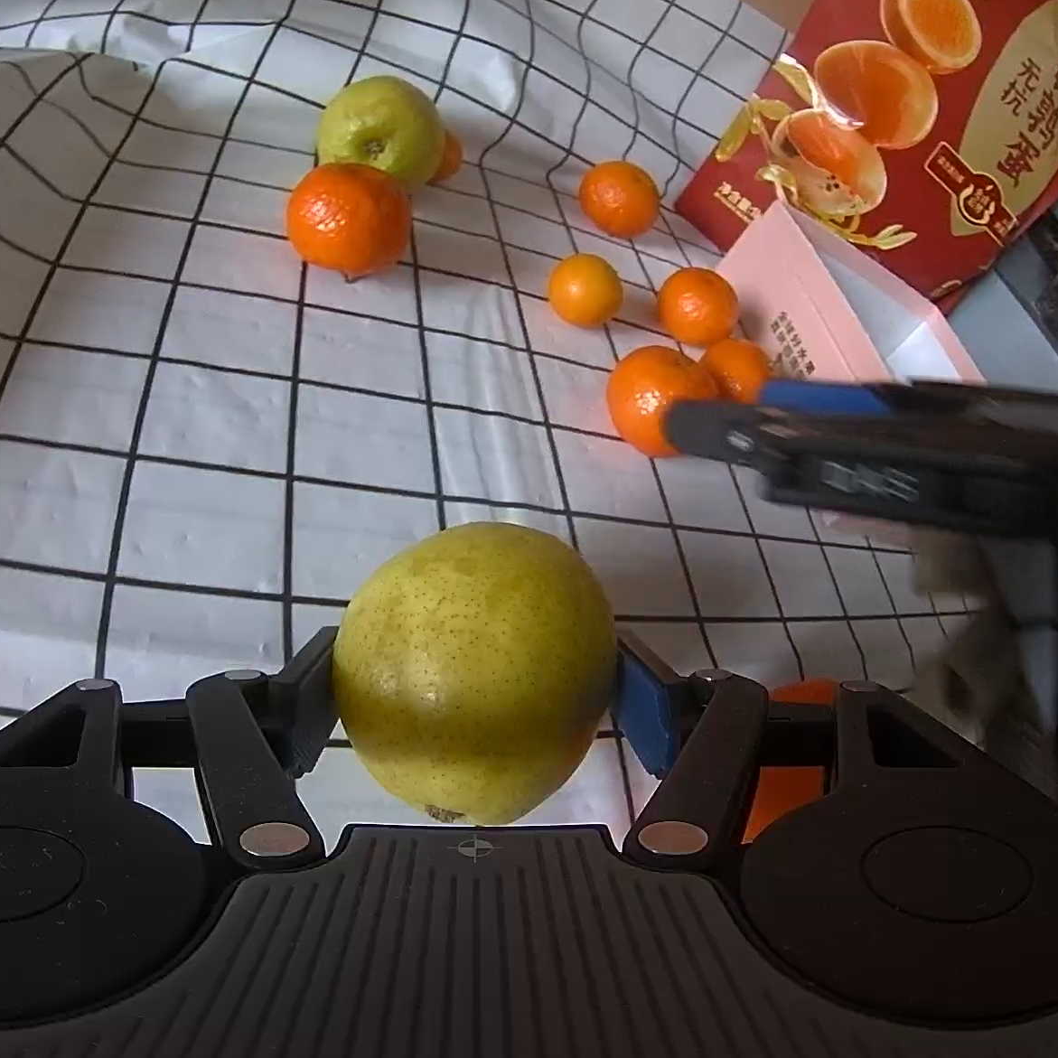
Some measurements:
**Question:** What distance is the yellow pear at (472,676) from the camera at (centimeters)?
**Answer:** 10.9 cm

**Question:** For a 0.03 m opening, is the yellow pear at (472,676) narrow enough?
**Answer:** no

